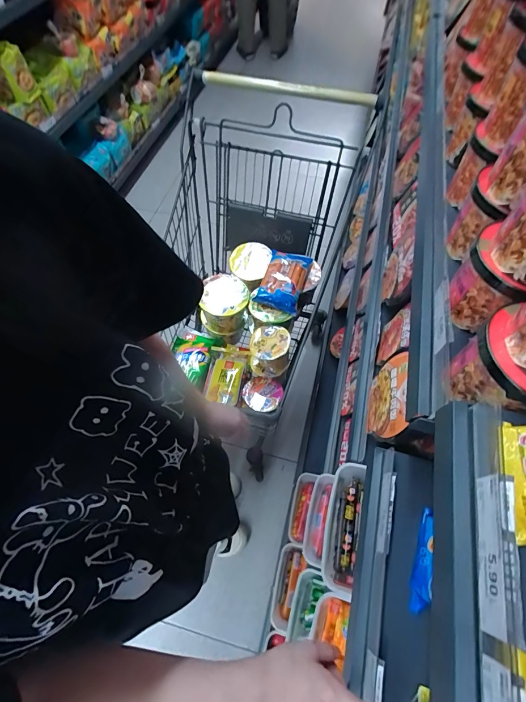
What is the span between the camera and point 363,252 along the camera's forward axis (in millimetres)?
1317

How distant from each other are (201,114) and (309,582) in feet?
3.980

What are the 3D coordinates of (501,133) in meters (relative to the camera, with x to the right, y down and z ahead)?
(0.324, -0.295, 0.440)

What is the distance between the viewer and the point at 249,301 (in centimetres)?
87.1

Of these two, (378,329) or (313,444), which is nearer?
(378,329)

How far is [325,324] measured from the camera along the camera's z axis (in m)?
1.517

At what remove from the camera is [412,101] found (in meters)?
1.047

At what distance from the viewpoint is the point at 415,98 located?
1030 mm

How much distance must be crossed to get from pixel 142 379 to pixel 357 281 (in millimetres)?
1132

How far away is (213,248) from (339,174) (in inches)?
17.26

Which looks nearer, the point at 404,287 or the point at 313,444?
the point at 404,287

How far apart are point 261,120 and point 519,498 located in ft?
2.884

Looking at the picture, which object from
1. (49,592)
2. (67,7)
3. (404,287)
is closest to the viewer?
(49,592)

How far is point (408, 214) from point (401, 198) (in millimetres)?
106

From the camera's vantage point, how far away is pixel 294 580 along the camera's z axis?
0.980 metres

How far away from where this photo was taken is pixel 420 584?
0.408 m

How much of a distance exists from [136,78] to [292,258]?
1714 millimetres

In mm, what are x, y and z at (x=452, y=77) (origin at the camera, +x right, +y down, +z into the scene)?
(385, -556, 658)

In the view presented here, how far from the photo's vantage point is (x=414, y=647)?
0.396 m

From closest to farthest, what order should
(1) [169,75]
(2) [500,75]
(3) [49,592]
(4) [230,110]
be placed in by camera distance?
(3) [49,592] → (2) [500,75] → (4) [230,110] → (1) [169,75]

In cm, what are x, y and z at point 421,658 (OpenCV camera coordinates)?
(19.0, 36.8, 38.7)

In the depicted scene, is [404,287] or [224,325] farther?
[224,325]

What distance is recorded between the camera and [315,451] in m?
1.101
